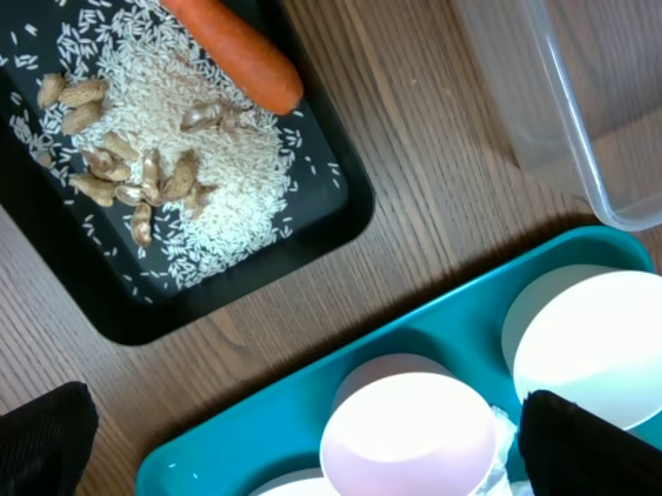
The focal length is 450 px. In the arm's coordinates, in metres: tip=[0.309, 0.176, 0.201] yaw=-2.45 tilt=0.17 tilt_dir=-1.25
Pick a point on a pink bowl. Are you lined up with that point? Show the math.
Pink bowl: at (410, 442)
Spot straight below the gripper: (288, 207)
Error right in the picture ~ 0.093 m
Error up in the picture ~ -0.183 m
Picture right, in the arm's axes = (cos(yaw), sin(yaw)) = (cos(-2.45), sin(-2.45)) = (-0.770, -0.638)
Picture up, in the arm's axes = (-sin(yaw), cos(yaw)) = (0.638, -0.770)
Move = error right * picture right + error up * picture up = 0.093 * (-0.770, -0.638) + (-0.183) * (0.638, -0.770) = (-0.188, 0.082) m
Goal = tip + move = (0.309, 0.176) + (-0.188, 0.082) = (0.121, 0.258) m
Distance to move = sqrt((-0.188)**2 + 0.082**2) = 0.205 m
Lined up (within 0.02 m)? 0.205 >= 0.02, so no
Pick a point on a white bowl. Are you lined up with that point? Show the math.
White bowl: at (603, 328)
Spot straight below the gripper: (288, 207)
Error right in the picture ~ 0.225 m
Error up in the picture ~ -0.086 m
Picture right, in the arm's axes = (cos(yaw), sin(yaw)) = (cos(-2.45), sin(-2.45)) = (-0.770, -0.638)
Picture up, in the arm's axes = (-sin(yaw), cos(yaw)) = (0.638, -0.770)
Move = error right * picture right + error up * picture up = 0.225 * (-0.770, -0.638) + (-0.086) * (0.638, -0.770) = (-0.228, -0.077) m
Goal = tip + move = (0.309, 0.176) + (-0.228, -0.077) = (0.081, 0.099) m
Distance to move = sqrt((-0.228)**2 + (-0.077)**2) = 0.241 m
Lined up (within 0.02 m)? 0.241 >= 0.02, so no
